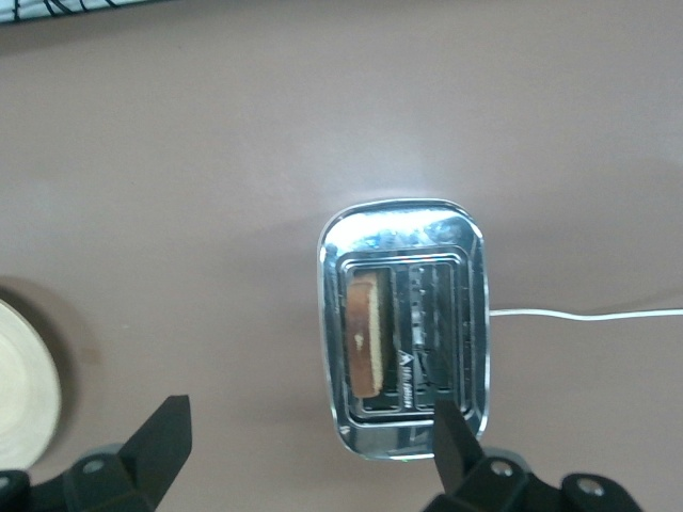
**How far away does the point at <429, 324> sit from the point where this was shot?**
38.7 cm

**Estimate how far from the lens the point at <396, 385> is.**
39.5 cm

**does the point at <136, 479> sit further than 20 cm away from the lens
(yes/no)**
no

**Find the distance between the point at <213, 363> and the point at <199, 26>.**
45.5 cm

**depth of the point at <213, 363>**
59.0 cm

**What depth would a depth sensor at the camera report for the point at <199, 26>?**
53.0 cm

**how far away is the point at <401, 28> from the camera in this shot**
51.9 cm

